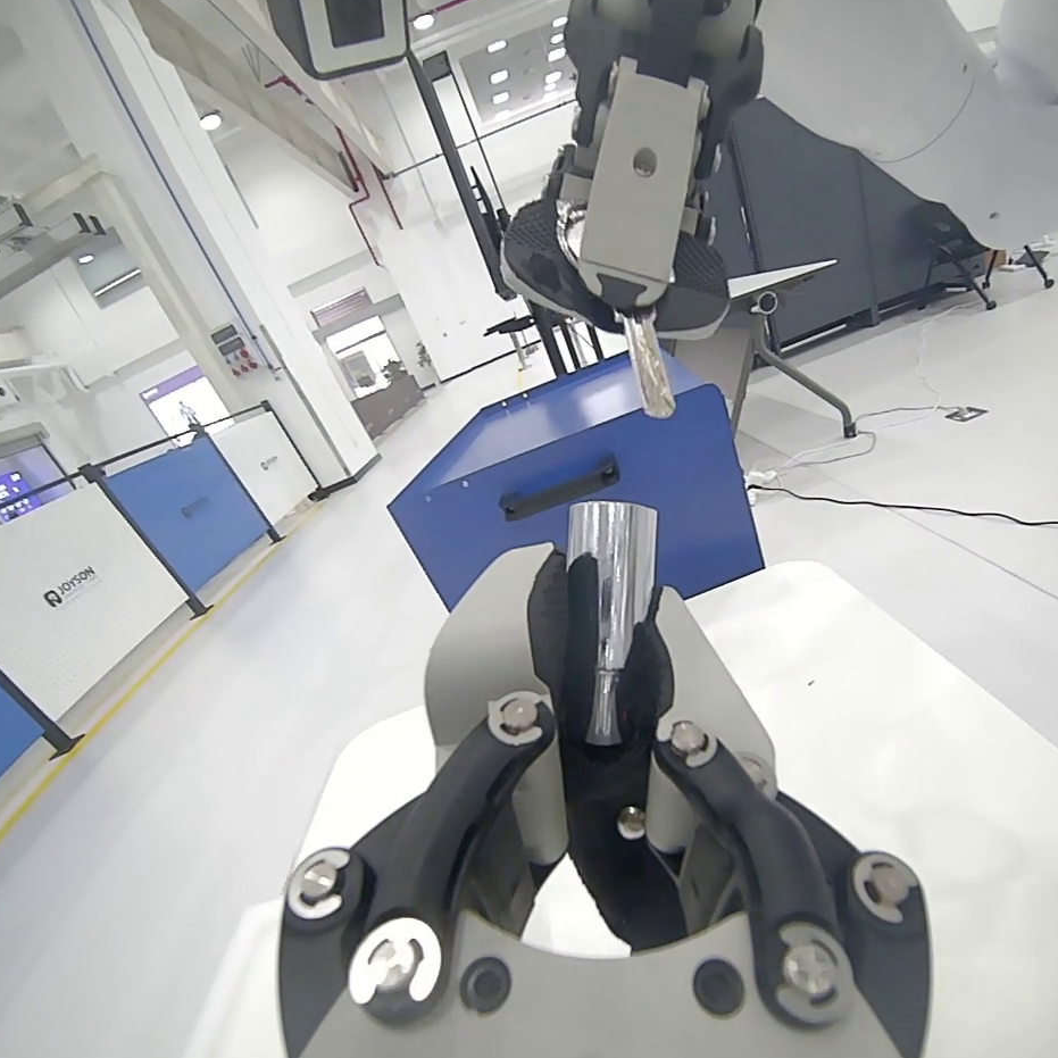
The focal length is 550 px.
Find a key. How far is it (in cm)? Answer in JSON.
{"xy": [648, 376], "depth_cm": 12.8}
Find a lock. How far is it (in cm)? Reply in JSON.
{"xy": [609, 550], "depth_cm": 11.7}
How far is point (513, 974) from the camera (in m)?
0.06
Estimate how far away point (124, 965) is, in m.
1.26
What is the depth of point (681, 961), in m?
0.06
